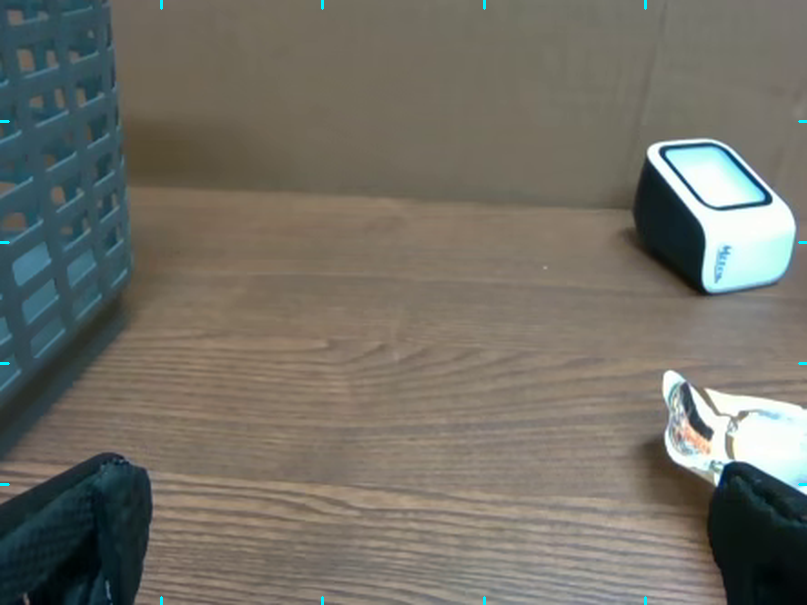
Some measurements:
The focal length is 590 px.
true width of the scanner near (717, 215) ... 14.3 cm.
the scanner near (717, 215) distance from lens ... 45.8 cm.
